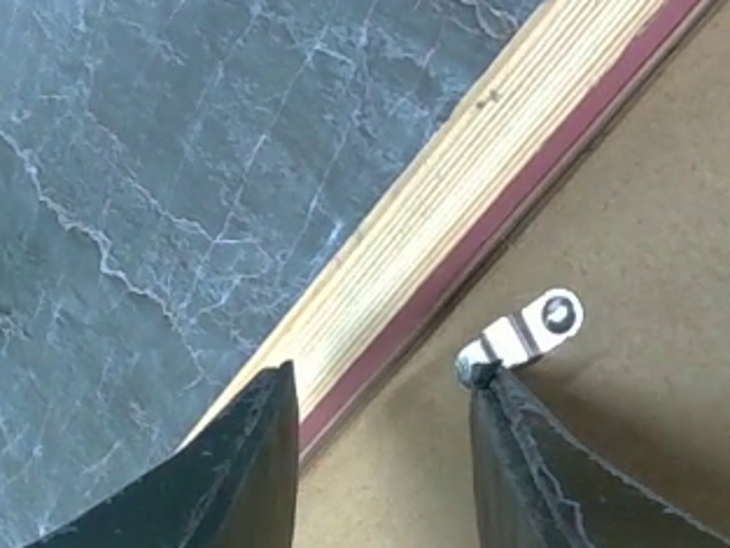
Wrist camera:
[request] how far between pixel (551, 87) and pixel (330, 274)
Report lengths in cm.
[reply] 4.7 cm.
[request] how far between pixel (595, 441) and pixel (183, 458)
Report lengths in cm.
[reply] 6.5 cm.
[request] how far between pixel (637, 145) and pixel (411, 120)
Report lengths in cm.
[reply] 4.8 cm.
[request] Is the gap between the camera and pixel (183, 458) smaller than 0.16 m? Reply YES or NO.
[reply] YES.
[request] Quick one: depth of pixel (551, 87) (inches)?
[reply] 5.5 in.
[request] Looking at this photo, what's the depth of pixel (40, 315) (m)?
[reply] 0.237 m.
